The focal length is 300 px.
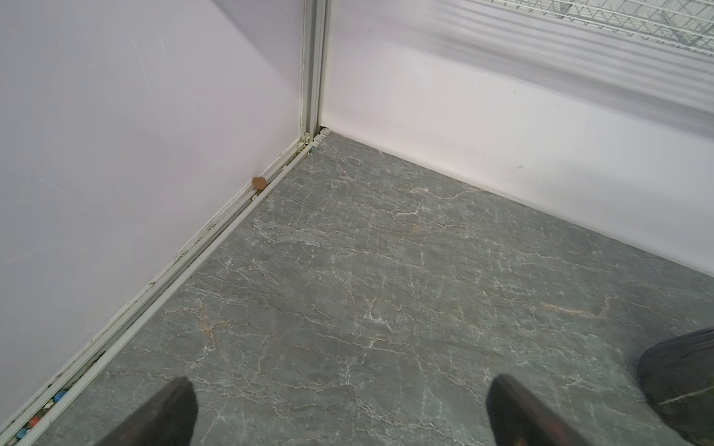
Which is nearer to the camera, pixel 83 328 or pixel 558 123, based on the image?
pixel 83 328

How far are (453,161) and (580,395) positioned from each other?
0.372 metres

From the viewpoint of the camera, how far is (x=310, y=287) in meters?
0.356

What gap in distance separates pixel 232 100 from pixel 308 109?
20.7 cm

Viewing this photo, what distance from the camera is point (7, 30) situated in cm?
17.5

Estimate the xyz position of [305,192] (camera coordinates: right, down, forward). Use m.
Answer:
(-0.081, -0.045, 0.463)

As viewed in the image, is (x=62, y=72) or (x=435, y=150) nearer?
(x=62, y=72)

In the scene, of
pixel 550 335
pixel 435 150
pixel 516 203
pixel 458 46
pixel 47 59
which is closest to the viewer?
pixel 47 59

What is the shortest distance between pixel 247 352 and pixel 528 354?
30.8 centimetres

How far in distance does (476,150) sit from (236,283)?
0.450m

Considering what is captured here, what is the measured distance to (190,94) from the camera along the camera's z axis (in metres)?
0.325

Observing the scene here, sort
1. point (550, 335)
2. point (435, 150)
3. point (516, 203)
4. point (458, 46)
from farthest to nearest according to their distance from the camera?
point (435, 150), point (516, 203), point (458, 46), point (550, 335)

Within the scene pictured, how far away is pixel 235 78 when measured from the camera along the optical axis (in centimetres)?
38.8

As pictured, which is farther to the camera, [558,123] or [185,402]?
[558,123]

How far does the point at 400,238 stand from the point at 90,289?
0.367 m

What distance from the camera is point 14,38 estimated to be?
0.179 meters

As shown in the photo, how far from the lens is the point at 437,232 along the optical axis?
1.496 ft

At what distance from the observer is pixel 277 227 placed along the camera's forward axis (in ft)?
1.340

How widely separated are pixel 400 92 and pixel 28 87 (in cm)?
47.5

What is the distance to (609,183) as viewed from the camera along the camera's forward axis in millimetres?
509

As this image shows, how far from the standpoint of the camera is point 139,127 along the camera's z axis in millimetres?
280

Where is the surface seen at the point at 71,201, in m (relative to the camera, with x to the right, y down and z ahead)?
(-0.249, -0.017, 0.243)

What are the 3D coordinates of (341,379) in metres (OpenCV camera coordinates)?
(-0.016, 0.145, 0.295)
